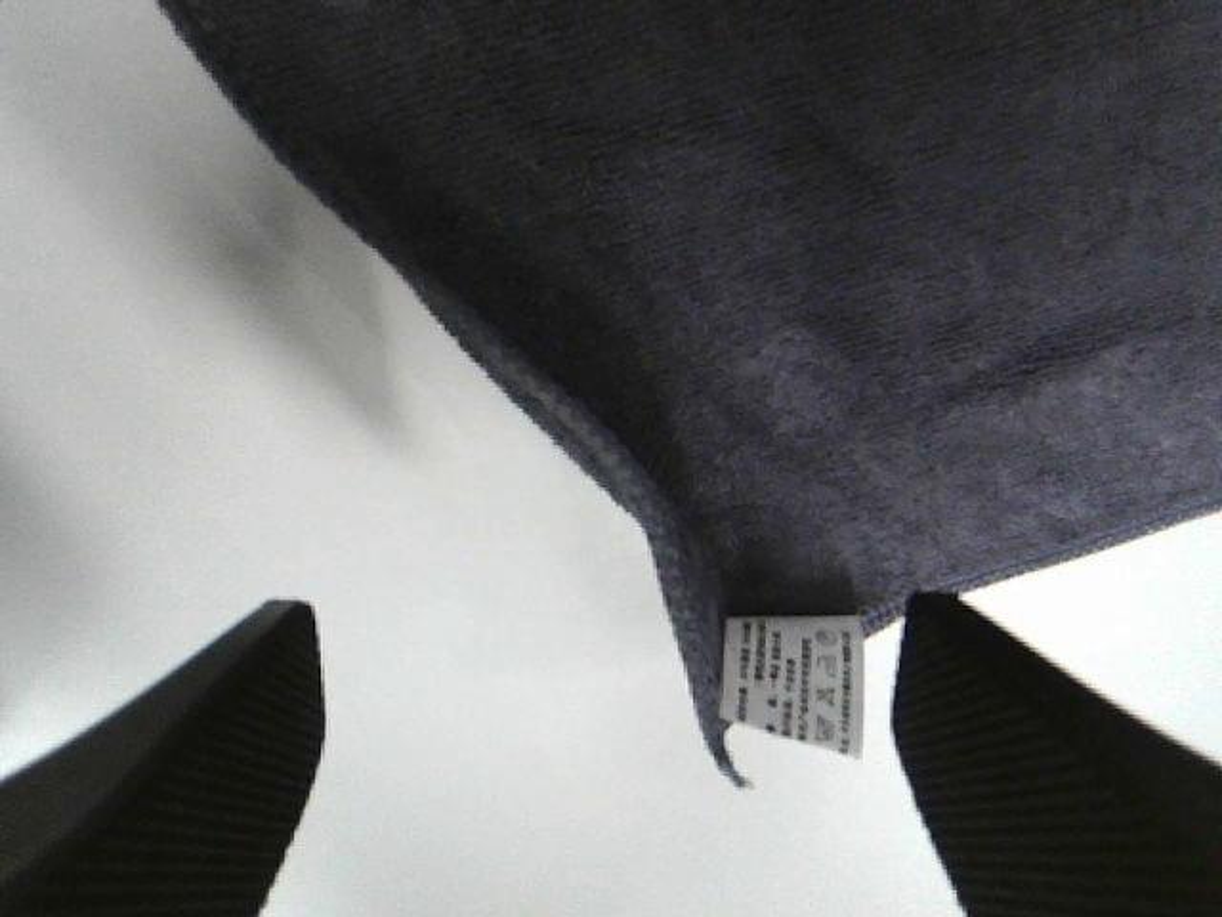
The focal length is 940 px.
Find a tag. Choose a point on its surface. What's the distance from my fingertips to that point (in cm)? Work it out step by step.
Where the fingertips would meet: at (606, 664), depth ≈ 12.1 cm
Tag: at (793, 684), depth ≈ 17.4 cm
Ahead = object depth - fingertip depth = 17.4 - 12.1 = 5.3 cm
Right of the fingertips ≈ 3.4 cm
Down from the fingertips ≈ 1.8 cm
Straight-line distance = √(ahead² + right² + down²) = √(5.3² + 3.4² + 1.8²) = 6.5 cm
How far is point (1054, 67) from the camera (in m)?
0.14
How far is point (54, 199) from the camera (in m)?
0.14
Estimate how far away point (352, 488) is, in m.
0.17
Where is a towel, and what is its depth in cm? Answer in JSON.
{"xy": [860, 287], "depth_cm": 15.3}
